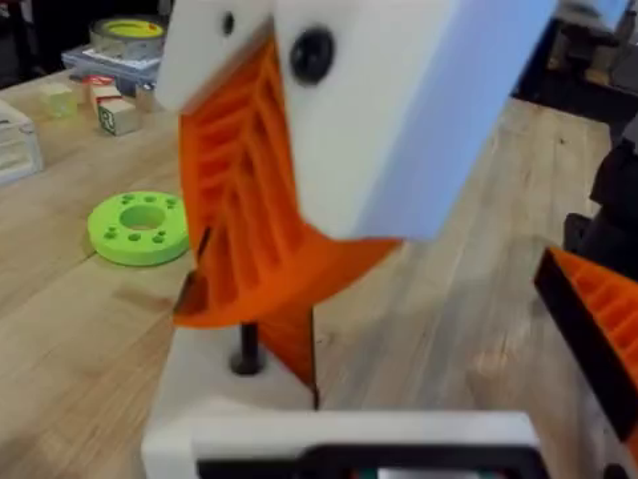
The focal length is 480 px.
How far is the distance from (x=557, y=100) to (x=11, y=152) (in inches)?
64.27

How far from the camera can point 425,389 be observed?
34.6cm

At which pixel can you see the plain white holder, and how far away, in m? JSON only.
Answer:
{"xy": [210, 426], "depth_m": 0.103}

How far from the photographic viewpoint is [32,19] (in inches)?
95.70

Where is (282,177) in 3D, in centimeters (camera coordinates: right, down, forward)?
(-0.9, -1.5, 11.7)

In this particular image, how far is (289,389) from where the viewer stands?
0.400ft

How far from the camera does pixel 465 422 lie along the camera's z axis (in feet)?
0.300

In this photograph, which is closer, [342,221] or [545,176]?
[342,221]

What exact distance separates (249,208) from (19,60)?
117.88 inches

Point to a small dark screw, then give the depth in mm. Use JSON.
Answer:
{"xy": [246, 349], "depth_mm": 152}

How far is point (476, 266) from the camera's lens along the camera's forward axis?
0.470 meters

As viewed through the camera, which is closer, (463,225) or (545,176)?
(463,225)

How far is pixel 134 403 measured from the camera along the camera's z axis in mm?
302

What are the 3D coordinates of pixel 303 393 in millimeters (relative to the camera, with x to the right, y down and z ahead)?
(-4, 38, 121)

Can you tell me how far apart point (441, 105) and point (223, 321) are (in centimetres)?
7.8

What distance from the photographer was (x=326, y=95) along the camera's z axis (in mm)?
100

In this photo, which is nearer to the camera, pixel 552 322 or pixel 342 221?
pixel 342 221

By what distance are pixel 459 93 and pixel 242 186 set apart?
5.9 cm

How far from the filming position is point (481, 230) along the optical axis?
0.521 m
